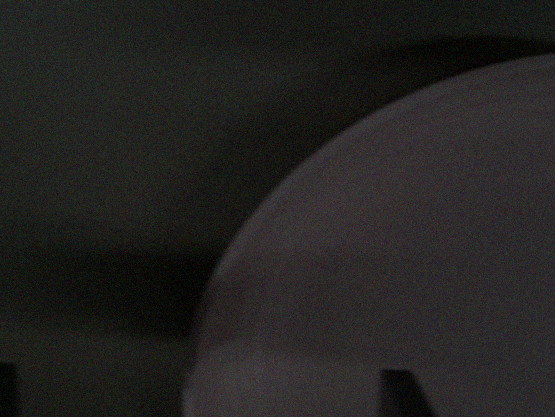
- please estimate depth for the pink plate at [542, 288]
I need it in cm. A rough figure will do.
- 20 centimetres
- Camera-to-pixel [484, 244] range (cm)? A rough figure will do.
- 19 centimetres
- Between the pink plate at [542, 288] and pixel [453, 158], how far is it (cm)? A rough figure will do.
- 5 centimetres
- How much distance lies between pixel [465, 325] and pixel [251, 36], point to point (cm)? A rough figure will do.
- 11 centimetres
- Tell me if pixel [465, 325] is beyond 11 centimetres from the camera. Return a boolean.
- true
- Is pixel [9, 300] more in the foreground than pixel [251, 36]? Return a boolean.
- false
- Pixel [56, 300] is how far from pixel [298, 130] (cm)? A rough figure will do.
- 9 centimetres
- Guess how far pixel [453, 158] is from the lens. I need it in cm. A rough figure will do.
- 18 centimetres
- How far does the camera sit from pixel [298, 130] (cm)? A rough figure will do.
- 18 centimetres
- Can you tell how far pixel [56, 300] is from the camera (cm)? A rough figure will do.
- 20 centimetres
